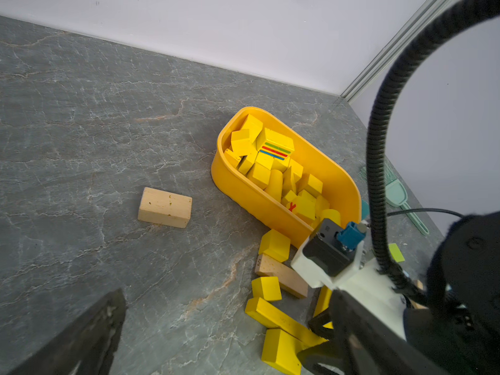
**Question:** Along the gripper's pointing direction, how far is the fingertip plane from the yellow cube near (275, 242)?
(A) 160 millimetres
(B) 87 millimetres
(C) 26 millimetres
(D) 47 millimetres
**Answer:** A

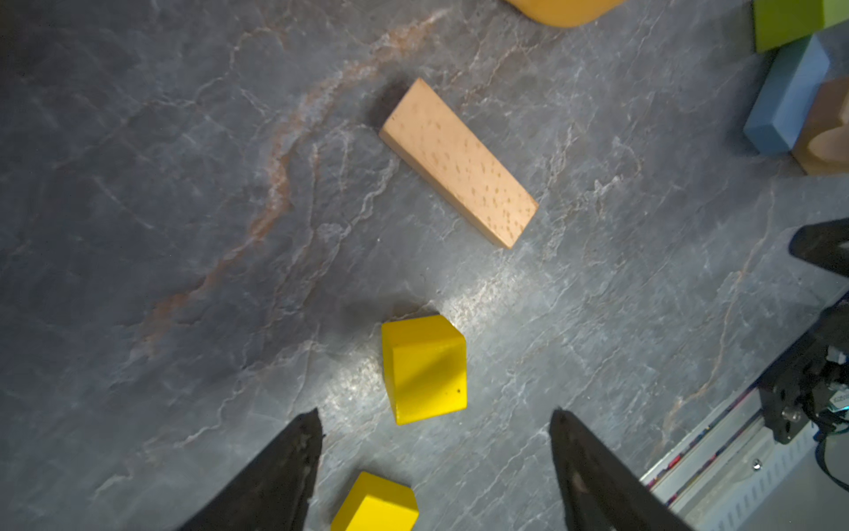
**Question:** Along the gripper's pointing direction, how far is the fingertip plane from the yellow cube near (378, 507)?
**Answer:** 12 millimetres

